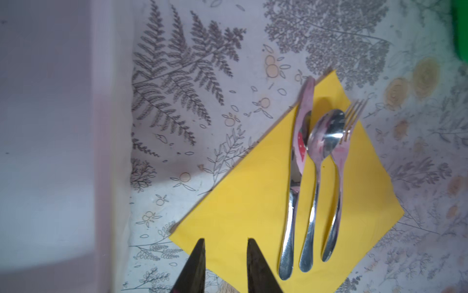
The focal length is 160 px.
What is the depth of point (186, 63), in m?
0.119
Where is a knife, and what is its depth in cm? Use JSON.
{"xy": [303, 116], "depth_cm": 14.6}
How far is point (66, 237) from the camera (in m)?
0.122
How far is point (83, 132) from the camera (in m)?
0.112
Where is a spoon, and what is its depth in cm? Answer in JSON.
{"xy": [325, 135], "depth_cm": 13.8}
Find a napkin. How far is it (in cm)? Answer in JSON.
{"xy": [241, 212], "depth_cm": 15.2}
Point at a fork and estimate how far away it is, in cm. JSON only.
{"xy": [355, 110], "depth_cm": 15.9}
